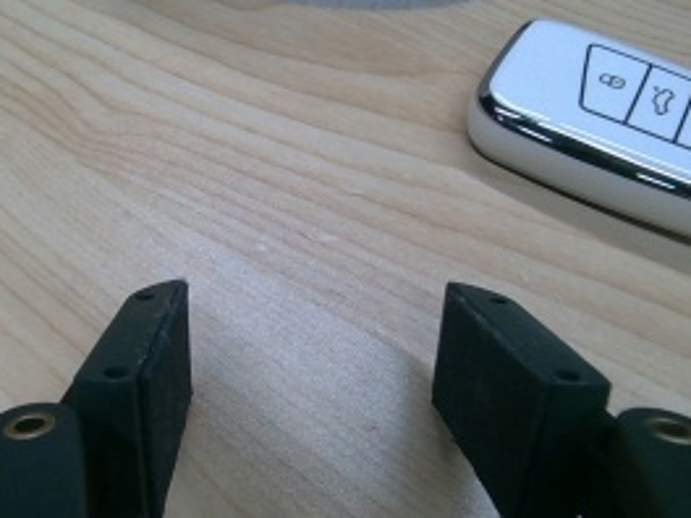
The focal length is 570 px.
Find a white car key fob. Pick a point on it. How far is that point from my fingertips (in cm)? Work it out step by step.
Where the fingertips would meet: at (313, 341), depth ~ 11.2 cm
White car key fob: at (605, 121), depth ~ 12.1 cm
Ahead = object depth - fingertip depth = 12.1 - 11.2 = 0.9 cm
Right of the fingertips ~ 6.3 cm
Down from the fingertips ~ -4.7 cm
Straight-line distance = sqrt(ahead**2 + right**2 + down**2) = sqrt(0.9**2 + 6.3**2 + (-4.7)**2) = 7.9 cm
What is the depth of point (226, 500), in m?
0.100
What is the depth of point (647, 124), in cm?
12.0
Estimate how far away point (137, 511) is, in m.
0.071
